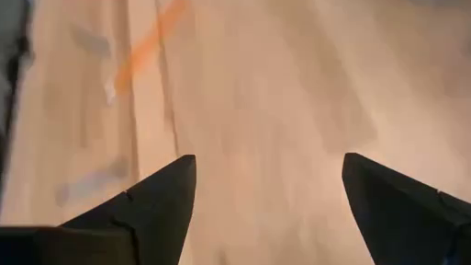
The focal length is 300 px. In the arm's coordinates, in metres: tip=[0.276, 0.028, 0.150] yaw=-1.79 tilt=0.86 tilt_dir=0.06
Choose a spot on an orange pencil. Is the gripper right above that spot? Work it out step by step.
Orange pencil: at (149, 40)
Spot straight below the gripper: (311, 219)
Error right in the image: about -0.187 m
Error up in the image: about 0.229 m
Image right, in the arm's axes = (cos(yaw), sin(yaw)) = (cos(-1.79), sin(-1.79)) = (-0.217, -0.976)
Image up, in the arm's axes = (-sin(yaw), cos(yaw)) = (0.976, -0.217)
Move = error right * image right + error up * image up = -0.187 * (-0.217, -0.976) + 0.229 * (0.976, -0.217) = (0.264, 0.133) m
Target = tip + move = (0.276, 0.028) + (0.264, 0.133) = (0.540, 0.161) m
Distance to move = sqrt(0.264^2 + 0.133^2) = 0.296 m
Lined up (within 0.02 m)? 0.296 >= 0.02, so no
